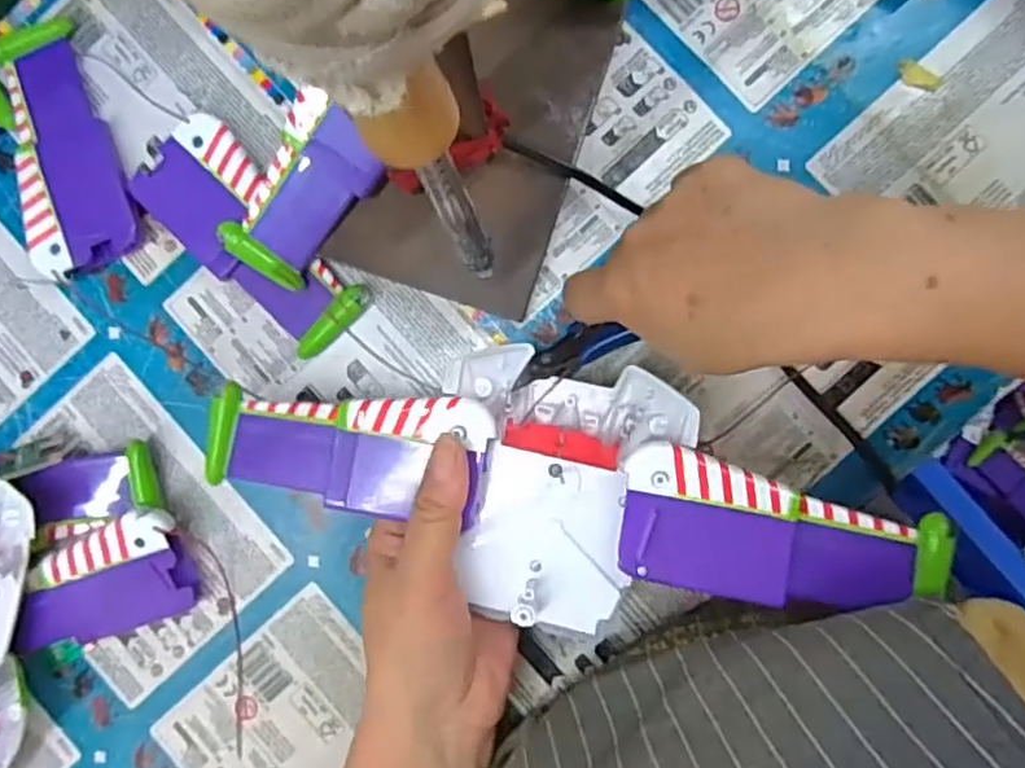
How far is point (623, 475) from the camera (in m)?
0.298
